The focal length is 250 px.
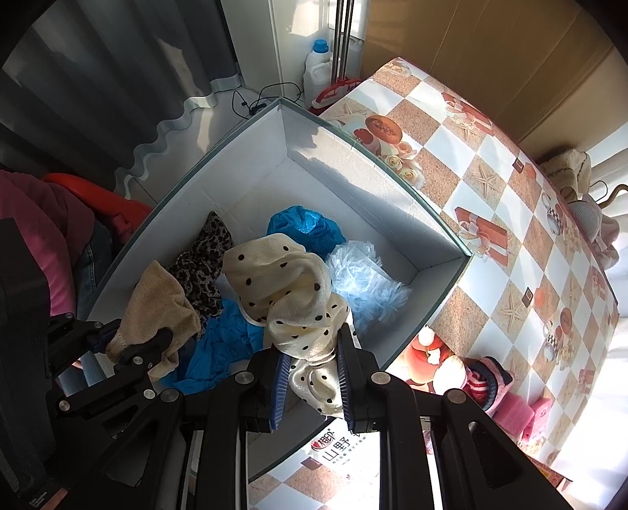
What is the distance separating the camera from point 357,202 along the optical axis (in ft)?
0.804

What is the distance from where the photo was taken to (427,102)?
298 mm

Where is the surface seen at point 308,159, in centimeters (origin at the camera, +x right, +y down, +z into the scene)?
(-0.5, -10.0, 24.7)

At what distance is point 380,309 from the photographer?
0.588 ft

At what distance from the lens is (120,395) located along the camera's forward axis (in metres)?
0.090

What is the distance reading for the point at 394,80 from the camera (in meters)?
0.305

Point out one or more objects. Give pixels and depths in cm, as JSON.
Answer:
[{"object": "table", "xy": [509, 248], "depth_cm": 26.0}]

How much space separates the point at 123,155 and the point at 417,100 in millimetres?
1075

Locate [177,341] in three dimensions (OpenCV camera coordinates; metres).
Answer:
(-0.105, 0.065, 0.163)

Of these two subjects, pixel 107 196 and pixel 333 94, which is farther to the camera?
pixel 333 94

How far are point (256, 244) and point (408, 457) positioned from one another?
0.335 feet

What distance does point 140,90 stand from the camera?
0.608m

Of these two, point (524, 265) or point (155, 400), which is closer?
point (155, 400)

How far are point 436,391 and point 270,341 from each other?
0.158 metres

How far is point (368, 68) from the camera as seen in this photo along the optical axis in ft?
2.351

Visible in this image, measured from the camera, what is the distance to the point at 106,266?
43.3 centimetres

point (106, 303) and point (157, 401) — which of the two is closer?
point (157, 401)

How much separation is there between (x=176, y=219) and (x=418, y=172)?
0.273 m
